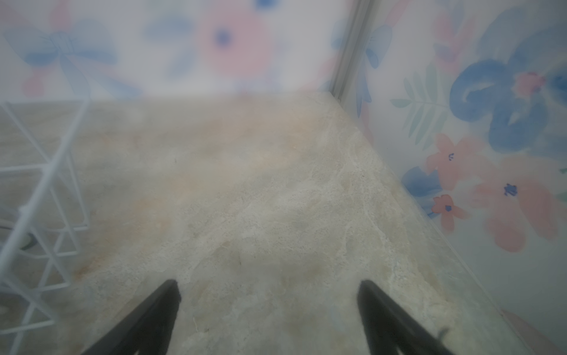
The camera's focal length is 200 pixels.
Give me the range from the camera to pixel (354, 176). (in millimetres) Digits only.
283
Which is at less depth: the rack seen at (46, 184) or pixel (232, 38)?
rack seen at (46, 184)
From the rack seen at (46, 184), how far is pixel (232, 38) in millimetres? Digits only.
358
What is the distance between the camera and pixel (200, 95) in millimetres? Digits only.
419
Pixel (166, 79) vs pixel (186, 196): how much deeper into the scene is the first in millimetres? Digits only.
143
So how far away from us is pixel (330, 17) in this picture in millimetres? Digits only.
375
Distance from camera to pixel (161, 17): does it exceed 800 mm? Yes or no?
No
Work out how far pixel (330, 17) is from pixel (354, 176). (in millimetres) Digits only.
296
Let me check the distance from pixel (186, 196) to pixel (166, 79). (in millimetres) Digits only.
265
